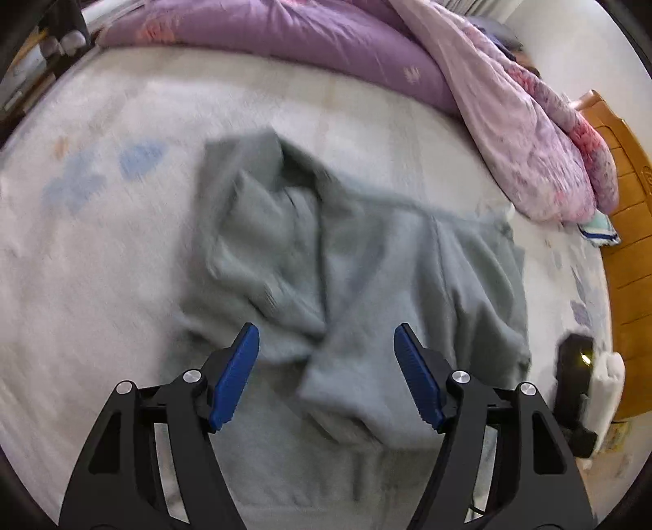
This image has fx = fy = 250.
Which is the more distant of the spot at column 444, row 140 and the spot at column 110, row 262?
spot at column 444, row 140
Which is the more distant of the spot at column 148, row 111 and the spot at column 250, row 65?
spot at column 250, row 65
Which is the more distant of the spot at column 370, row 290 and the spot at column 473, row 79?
spot at column 473, row 79
